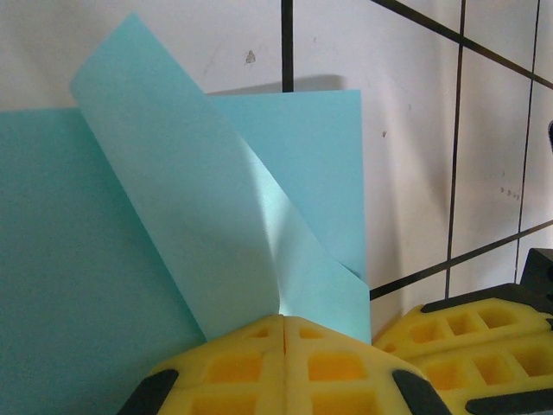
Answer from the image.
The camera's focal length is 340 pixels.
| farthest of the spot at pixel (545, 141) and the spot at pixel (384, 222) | spot at pixel (545, 141) |
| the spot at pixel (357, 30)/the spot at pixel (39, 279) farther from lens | spot at pixel (357, 30) |
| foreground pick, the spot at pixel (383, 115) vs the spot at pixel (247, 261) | spot at pixel (247, 261) |
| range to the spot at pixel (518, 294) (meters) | 0.12 |
